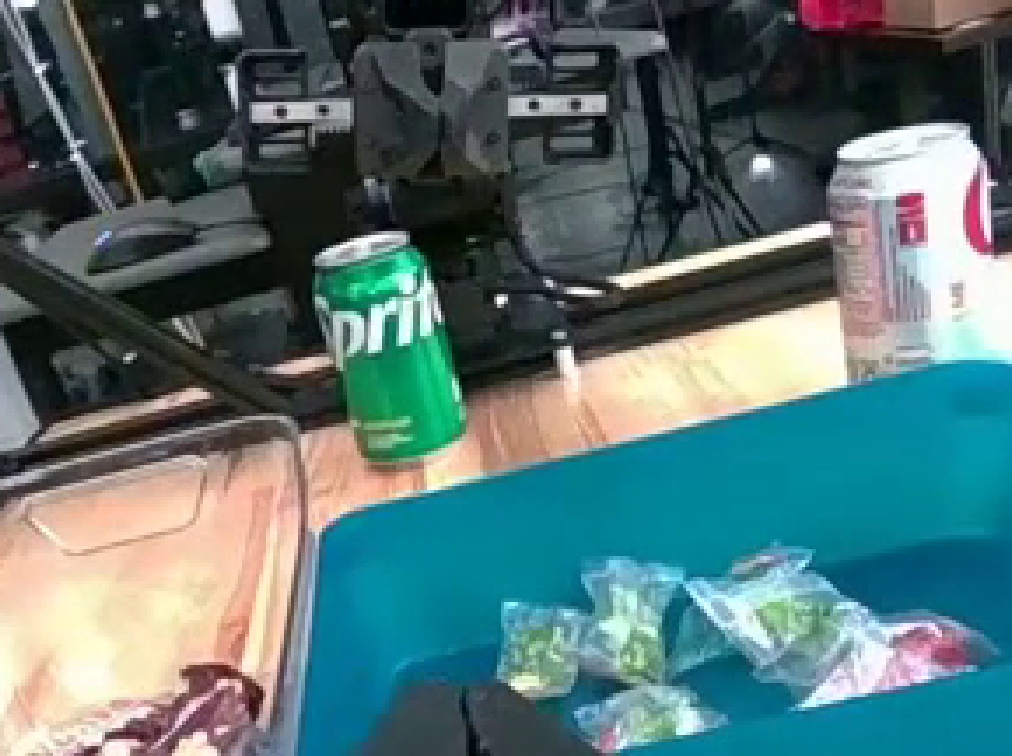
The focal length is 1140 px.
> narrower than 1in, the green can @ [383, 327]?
no
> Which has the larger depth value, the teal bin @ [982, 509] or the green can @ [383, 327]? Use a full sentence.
Of the teal bin @ [982, 509] and the green can @ [383, 327], the camera is farther from the green can.
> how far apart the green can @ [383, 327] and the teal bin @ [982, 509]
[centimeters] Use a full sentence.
The green can @ [383, 327] and the teal bin @ [982, 509] sit about 30.7cm from each other.
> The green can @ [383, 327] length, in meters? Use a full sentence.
The real-world length of the green can @ [383, 327] comes to approximately 0.121m.
